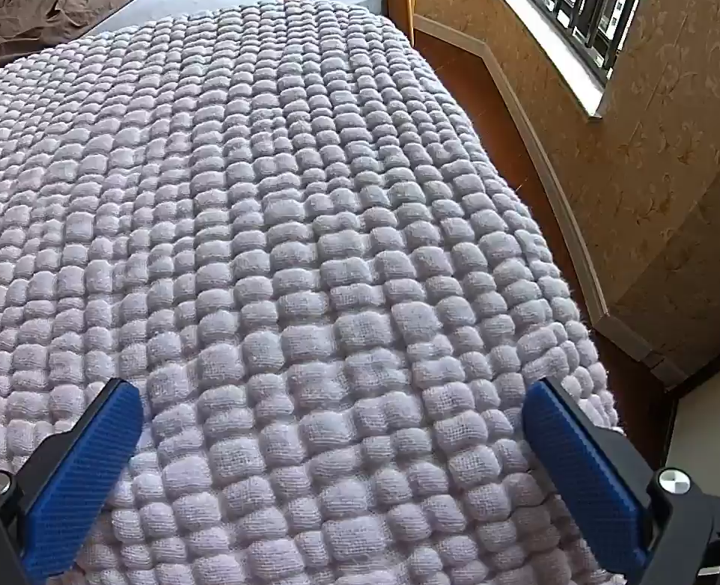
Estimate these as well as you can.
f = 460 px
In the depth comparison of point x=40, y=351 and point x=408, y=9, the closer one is point x=40, y=351.
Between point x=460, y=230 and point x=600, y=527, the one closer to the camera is point x=600, y=527.
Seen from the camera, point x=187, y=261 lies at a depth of thirteen centimetres.
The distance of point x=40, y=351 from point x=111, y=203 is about six centimetres.
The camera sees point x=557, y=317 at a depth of twelve centimetres.
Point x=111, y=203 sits fourteen centimetres from the camera.
